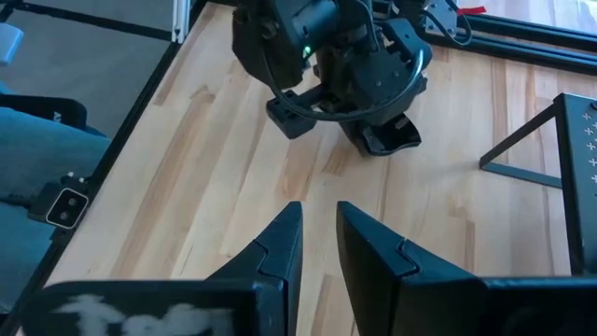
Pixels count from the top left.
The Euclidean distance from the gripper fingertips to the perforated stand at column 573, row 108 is 31.2 centimeters.
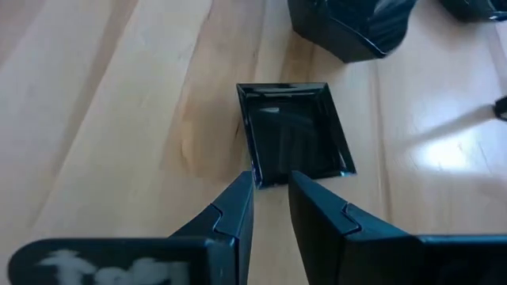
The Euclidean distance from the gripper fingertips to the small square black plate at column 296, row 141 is 5.0 centimeters.
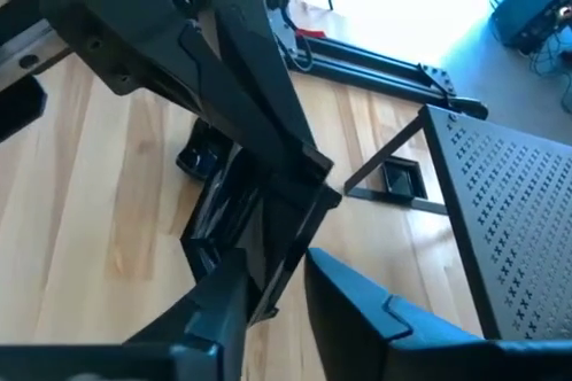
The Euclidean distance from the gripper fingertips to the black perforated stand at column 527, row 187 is 33.8 centimeters.
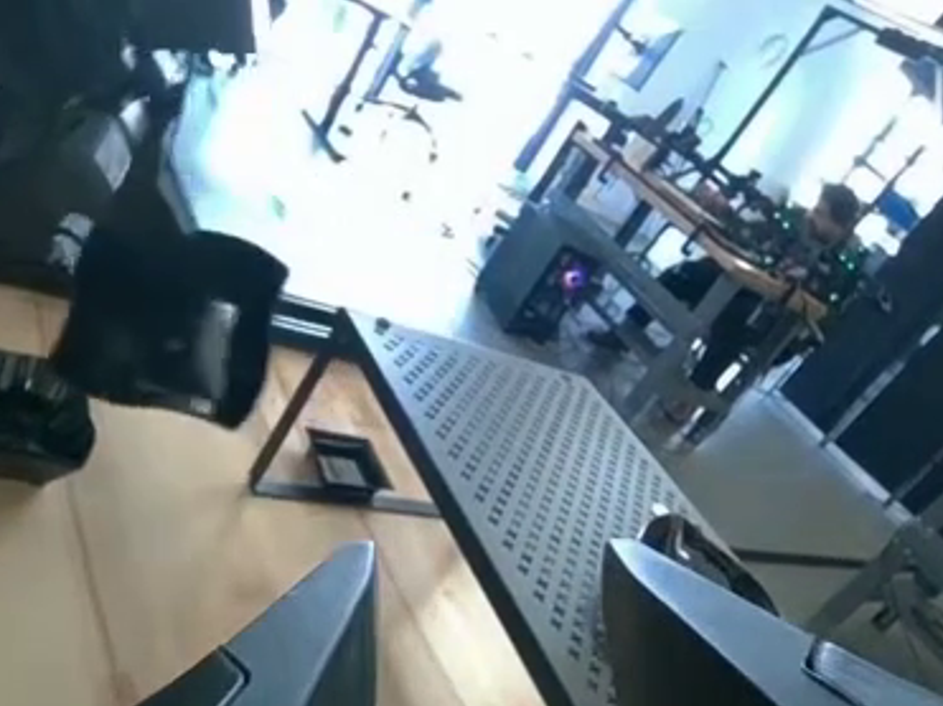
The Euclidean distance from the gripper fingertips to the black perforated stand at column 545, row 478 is 37.1 centimeters.
